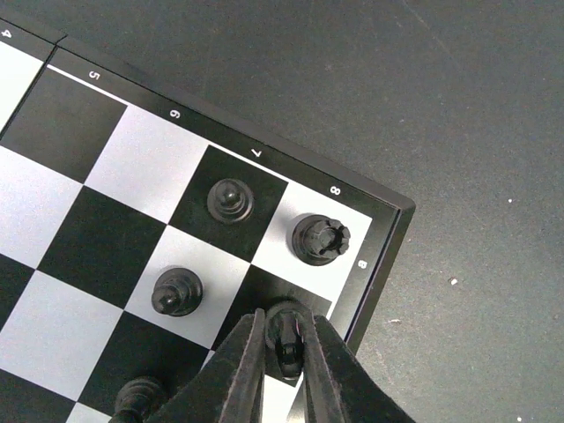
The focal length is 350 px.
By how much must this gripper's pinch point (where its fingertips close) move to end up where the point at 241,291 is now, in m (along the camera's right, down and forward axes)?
(-0.015, -0.007, 0.022)

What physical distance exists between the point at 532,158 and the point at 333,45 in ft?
0.330

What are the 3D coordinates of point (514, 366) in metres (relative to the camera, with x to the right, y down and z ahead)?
(0.095, 0.063, 0.141)

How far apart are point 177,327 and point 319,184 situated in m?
0.069

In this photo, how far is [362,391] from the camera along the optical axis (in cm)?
5.5

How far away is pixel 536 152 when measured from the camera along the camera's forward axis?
15.1 centimetres

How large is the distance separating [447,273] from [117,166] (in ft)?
0.437

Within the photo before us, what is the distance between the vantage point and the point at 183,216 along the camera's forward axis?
11.9cm

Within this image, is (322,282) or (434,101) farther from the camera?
(434,101)

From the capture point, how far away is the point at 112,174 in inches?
4.65

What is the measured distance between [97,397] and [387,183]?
12.9cm

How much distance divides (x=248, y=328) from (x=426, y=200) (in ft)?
0.322

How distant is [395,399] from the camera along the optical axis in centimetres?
13.5

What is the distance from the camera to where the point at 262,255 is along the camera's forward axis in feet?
0.393

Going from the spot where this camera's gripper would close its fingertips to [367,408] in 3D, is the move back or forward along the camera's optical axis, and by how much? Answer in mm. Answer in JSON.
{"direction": "back", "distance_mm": 45}

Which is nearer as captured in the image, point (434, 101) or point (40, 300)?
point (40, 300)

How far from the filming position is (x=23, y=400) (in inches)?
4.25

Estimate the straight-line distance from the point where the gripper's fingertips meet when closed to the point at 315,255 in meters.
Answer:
0.028

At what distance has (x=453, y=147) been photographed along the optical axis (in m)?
0.148

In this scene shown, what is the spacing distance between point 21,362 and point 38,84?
0.093m

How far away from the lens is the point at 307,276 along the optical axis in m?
0.121

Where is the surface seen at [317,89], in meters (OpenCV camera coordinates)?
(0.014, -0.052, 0.145)

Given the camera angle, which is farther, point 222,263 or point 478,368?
point 478,368

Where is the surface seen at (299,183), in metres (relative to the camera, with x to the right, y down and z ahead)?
(0.006, -0.011, 0.124)

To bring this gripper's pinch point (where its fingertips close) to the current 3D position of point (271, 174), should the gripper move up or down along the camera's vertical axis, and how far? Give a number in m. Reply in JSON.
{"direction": "up", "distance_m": 0.047}
